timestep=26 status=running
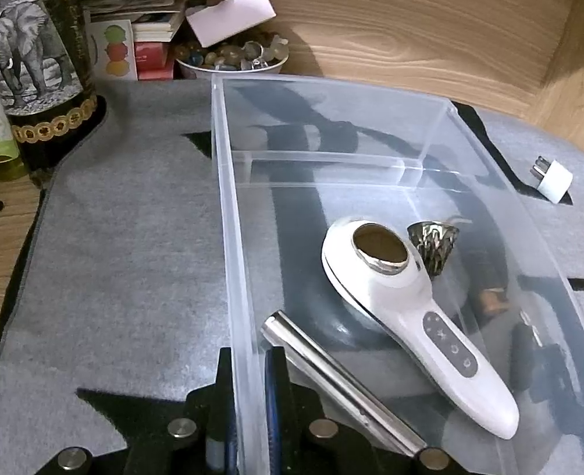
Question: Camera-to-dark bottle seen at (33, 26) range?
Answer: Approx. 135 millimetres.

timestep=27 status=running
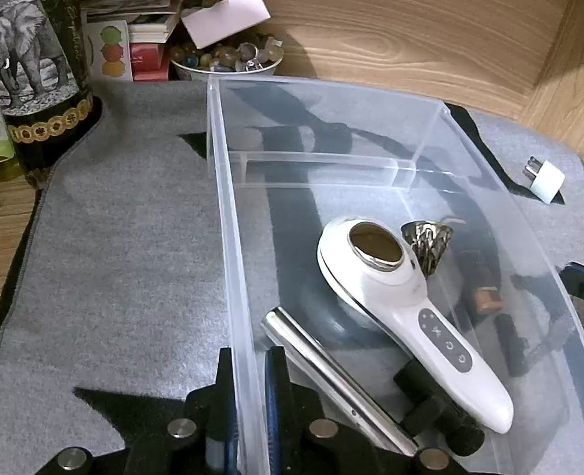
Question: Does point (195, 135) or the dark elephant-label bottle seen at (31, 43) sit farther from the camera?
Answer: Point (195, 135).

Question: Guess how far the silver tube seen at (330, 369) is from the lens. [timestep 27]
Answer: Approx. 154 millimetres.

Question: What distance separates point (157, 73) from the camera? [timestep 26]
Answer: Approx. 261 millimetres.

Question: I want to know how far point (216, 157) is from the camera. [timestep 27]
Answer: Approx. 144 millimetres.

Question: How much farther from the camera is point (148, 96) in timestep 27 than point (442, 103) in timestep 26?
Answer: 39 millimetres.

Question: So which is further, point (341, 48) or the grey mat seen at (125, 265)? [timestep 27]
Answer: Point (341, 48).

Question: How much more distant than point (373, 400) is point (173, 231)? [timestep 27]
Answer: Approx. 59 millimetres.

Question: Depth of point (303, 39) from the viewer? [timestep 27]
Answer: Approx. 366 millimetres.

